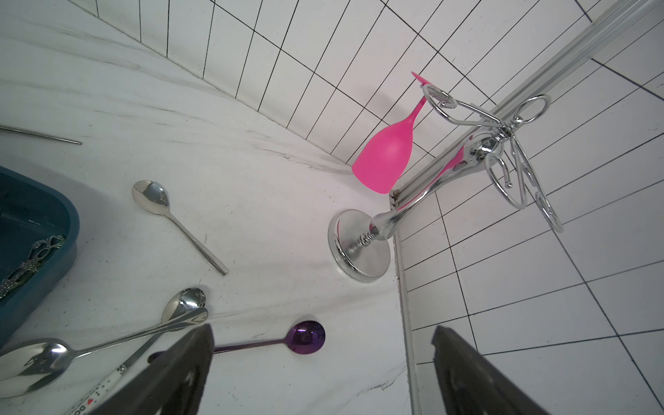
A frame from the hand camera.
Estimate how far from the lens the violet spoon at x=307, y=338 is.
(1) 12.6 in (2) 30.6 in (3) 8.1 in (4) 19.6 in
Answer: (1)
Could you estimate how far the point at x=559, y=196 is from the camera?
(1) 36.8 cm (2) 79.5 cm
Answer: (1)
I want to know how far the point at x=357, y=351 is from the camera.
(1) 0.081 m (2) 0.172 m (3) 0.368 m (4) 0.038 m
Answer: (3)
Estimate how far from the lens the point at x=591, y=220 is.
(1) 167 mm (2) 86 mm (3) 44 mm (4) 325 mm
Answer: (4)
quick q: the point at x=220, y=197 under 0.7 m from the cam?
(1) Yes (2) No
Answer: (1)
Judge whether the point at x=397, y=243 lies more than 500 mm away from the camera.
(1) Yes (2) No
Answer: (1)
